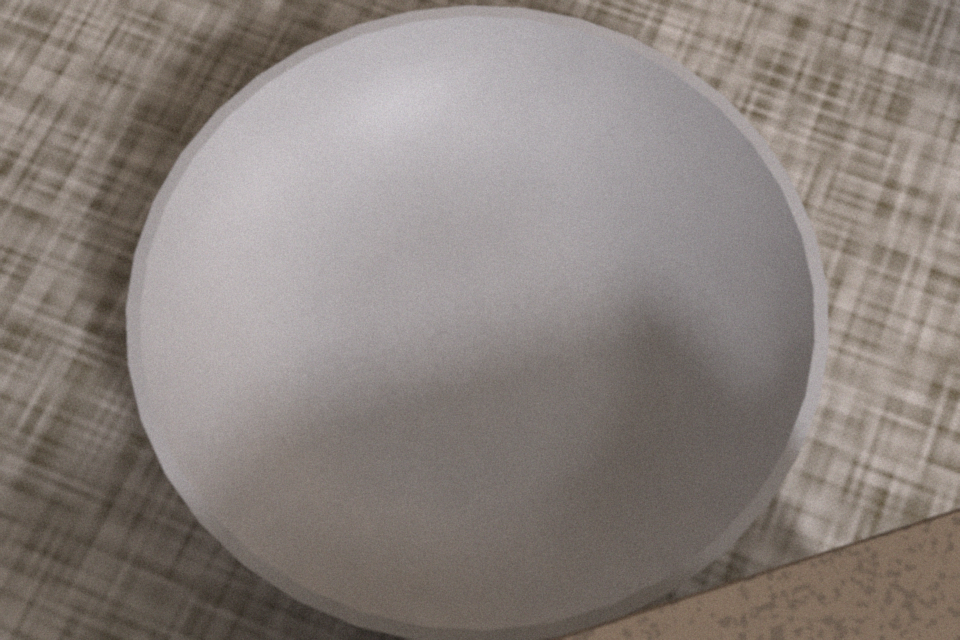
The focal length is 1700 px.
In the depth comparison of the bowl located at (477, 324) and pixel (906, 546), the closer one is pixel (906, 546).
Pixel (915, 517) sits 15 in from the camera.
Measured from the camera, pixel (159, 456) is 14 in away.
The 3D distance between the bowl located at (477, 324) and pixel (159, 456) comes to 3 in.
Along the camera's viewing axis, pixel (399, 580) is 14 in out.
The range from the camera to pixel (253, 168) is 15 in.
The range from the camera to pixel (761, 257) is 15 in.
